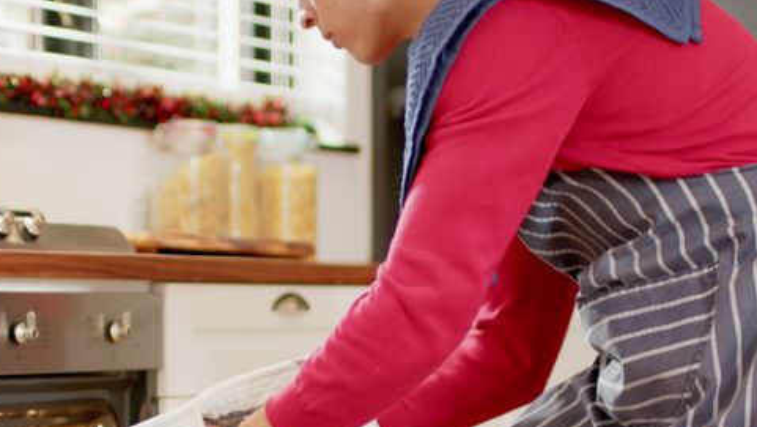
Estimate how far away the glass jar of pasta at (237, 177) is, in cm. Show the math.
Opposite edges: (236, 125), (239, 243)
Physical size ≈ 21.1 cm
Apparent size = √((239 - 236)² + (243 - 125)²) = 118 px
Focal length ≈ 1570 px
Distance from the camera = focal length · physical size / apparent size = 1570 · 21.1 / 118 = 280.7 cm
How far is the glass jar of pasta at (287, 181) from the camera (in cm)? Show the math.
Opposite edges: (286, 127), (290, 247)
Physical size ≈ 21.9 cm
Apparent size = √((290 - 286)² + (247 - 127)²) = 120 px
Distance from the camera = focal length · physical size / apparent size = 1570 · 21.9 / 120 = 286.5 cm
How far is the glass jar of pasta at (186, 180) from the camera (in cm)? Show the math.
Opposite edges: (187, 120), (186, 240)
Physical size ≈ 21.0 cm
Apparent size = √((187 - 186)² + (240 - 120)²) = 120 px
Distance from the camera = focal length · physical size / apparent size = 1570 · 21.0 / 120 = 274.8 cm
